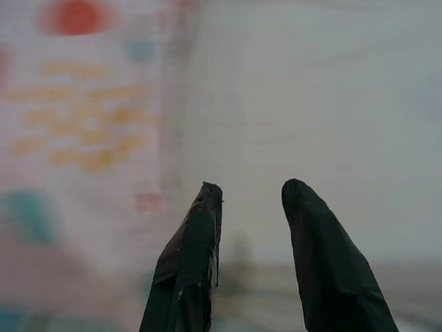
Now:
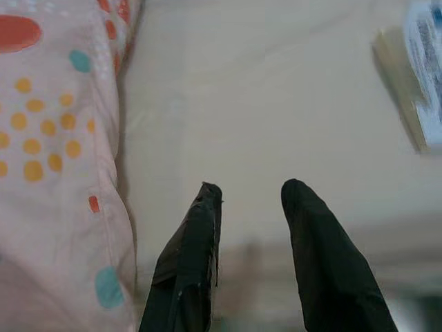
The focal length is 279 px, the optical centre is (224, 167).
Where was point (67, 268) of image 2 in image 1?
[122, 264]
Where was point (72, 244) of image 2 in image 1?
[128, 241]
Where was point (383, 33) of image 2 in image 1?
out of view
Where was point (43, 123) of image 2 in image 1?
[109, 114]
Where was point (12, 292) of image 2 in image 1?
[59, 274]
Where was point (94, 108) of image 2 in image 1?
[156, 103]
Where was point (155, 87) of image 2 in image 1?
[209, 85]
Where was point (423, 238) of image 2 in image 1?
out of view
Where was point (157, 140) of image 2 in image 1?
[208, 142]
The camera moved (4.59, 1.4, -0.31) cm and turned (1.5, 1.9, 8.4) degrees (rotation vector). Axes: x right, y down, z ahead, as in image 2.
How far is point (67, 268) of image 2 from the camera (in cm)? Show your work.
Match in image 1: (122, 264)
Lens distortion: small
Corrected for the turn = (122, 264) rotated by (-1.5, -1.9, -8.4) degrees = (127, 288)
Shift in x = 127 - 67 = 60 px
Pixels from centre = 127 - 224 = -97 px
Depth = (focal length * move right - pixels from centre * move ahead) / shift = (279 * 4.59 - (-97) * (-0.31)) / 60 = (1280.61 - 30.07) / 60 = 1250.54 / 60 = 20.8 cm
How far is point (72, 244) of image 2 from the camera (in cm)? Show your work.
Match in image 1: (128, 241)
Lens distortion: small
Corrected for the turn = (128, 241) rotated by (-1.5, -1.9, -8.4) degrees = (129, 264)
Shift in x = 129 - 72 = 57 px
Pixels from centre = 129 - 224 = -95 px
Depth = (focal length * move right - pixels from centre * move ahead) / shift = (279 * 4.59 - (-95) * (-0.31)) / 57 = (1280.61 - 29.45) / 57 = 1251.16 / 57 = 22.0 cm
